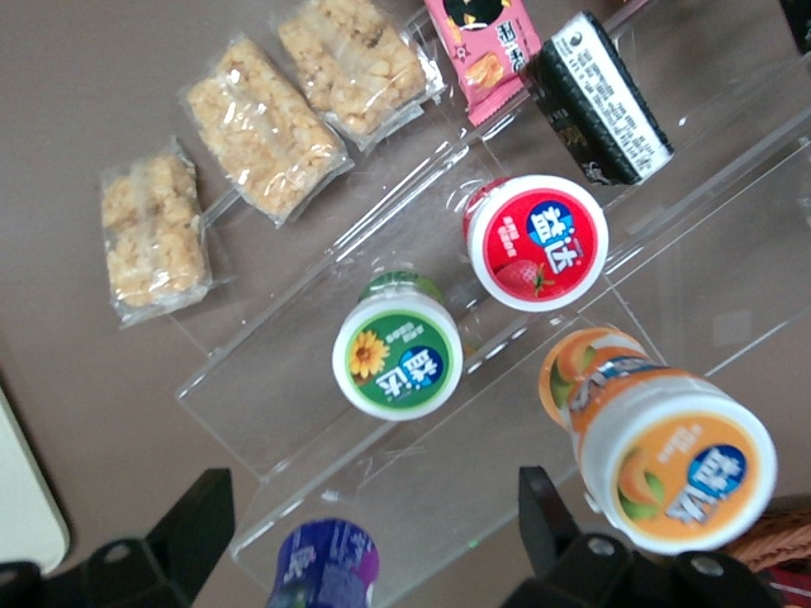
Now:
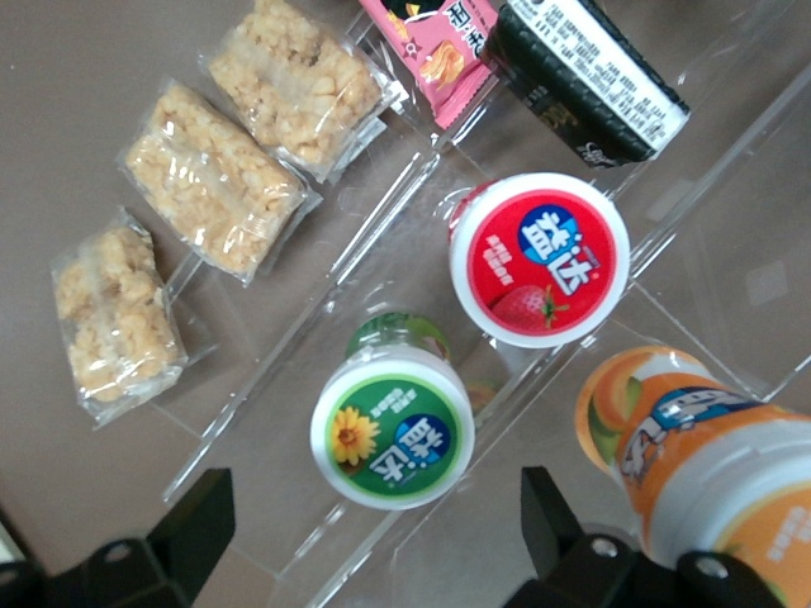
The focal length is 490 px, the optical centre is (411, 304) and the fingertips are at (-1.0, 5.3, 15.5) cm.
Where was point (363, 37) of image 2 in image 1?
[416, 30]
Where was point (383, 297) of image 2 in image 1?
[398, 257]
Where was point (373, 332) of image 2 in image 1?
[388, 282]
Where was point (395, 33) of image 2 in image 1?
[451, 37]
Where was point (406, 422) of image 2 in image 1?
[411, 351]
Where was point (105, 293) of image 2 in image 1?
[150, 210]
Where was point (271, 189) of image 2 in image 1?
[318, 147]
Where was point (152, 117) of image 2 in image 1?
[220, 62]
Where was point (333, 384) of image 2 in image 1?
[359, 312]
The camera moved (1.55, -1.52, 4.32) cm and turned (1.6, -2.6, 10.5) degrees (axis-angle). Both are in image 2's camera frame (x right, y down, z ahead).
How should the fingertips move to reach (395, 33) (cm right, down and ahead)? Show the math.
Same point in image 1: (451, 37)
Lens distortion: small
With the camera's turn undone = (451, 37) rotated by (-1.6, 2.6, -10.5) degrees = (425, 49)
Disparity in x = 425 - 395 = 30 px
Pixels from centre = 425 - 411 = 14 px
Depth = (focal length · move right - pixels from centre · move ahead) / disparity = (490 · 1.55 - 14 · 4.32) / 30 = (759.5 - 60.48) / 30 = 699.02 / 30 = 23.3 cm
Right of the camera = (x - centre x) · depth / focal length = (395 - 411) · 23.3 / 490 = -0.8 cm
Down from the camera = (y - centre y) · depth / focal length = (33 - 304) · 23.3 / 490 = -12.9 cm
From the fingertips = (right, down, depth) - fingertips = (-0.8, -12.9, 23.3) - (-1.0, 5.3, 15.5) = (0.2, -18.2, 7.8) cm
Between the fingers? no
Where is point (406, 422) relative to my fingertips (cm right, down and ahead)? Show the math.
Same point in image 1: (411, 351)
Lens distortion: small
With the camera's turn undone = (411, 351) rotated by (-1.6, 2.6, -10.5) degrees = (443, 362)
Disparity in y = 362 - 422 = -60 px
Pixels from centre = 362 - 304 = 58 px
Depth = (focal length · move down - pixels from centre · move ahead) / disparity = (490 · (-1.52) - 58 · 4.32) / (-60) = (-744.8 - 250.56) / (-60) = -995.36 / (-60) = 16.6 cm
Right of the camera = (x - centre x) · depth / focal length = (406 - 411) · 16.6 / 490 = -0.2 cm
Down from the camera = (y - centre y) · depth / focal length = (422 - 304) · 16.6 / 490 = 4.0 cm
From the fingertips = (right, down, depth) - fingertips = (-0.2, 4.0, 16.6) - (-1.0, 5.3, 15.5) = (0.8, -1.3, 1.1) cm
Between the fingers? maybe
